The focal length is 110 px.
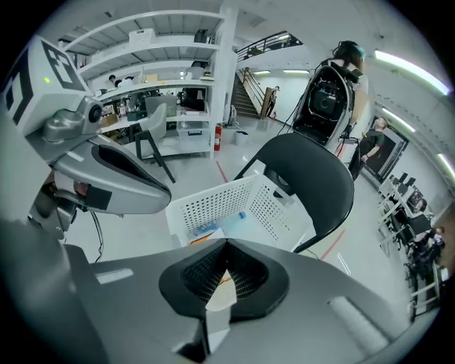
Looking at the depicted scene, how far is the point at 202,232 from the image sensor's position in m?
0.362

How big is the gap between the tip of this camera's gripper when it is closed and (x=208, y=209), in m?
0.265

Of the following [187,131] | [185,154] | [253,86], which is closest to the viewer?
[187,131]

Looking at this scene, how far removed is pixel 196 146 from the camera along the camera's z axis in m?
1.386

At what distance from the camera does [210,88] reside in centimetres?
124.8

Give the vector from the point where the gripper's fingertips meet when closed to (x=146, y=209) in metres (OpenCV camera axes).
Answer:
(-0.073, -0.029, -0.015)

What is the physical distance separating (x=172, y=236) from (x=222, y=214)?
0.843 ft

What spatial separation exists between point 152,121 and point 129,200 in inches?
47.23

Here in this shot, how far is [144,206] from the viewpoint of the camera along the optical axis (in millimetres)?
87

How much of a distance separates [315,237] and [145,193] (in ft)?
1.307

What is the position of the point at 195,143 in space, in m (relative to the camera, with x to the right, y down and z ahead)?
(-0.425, -0.561, 1.339)

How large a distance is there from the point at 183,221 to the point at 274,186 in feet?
1.099

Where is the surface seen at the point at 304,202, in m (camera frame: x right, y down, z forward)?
(0.252, 0.054, 0.304)

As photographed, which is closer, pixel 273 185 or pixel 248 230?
pixel 273 185

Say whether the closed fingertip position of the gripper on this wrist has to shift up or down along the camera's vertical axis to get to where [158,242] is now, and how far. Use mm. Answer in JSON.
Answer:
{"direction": "down", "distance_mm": 390}

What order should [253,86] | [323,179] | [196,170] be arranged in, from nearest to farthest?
[323,179], [196,170], [253,86]

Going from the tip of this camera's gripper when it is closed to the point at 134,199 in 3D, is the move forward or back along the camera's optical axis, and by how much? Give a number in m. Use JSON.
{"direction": "back", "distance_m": 0.028}

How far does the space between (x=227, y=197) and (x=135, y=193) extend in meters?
0.314

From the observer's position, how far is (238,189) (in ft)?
1.262

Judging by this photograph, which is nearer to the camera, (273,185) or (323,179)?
(323,179)

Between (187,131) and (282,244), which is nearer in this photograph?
(282,244)

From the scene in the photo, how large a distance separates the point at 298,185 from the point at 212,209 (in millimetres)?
316

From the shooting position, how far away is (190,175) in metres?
1.295

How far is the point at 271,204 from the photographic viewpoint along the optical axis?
39.1 centimetres

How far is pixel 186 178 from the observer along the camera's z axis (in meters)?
1.255

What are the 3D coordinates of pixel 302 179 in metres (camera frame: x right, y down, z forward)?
(0.257, -0.021, 0.324)

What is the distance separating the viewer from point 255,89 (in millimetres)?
3624
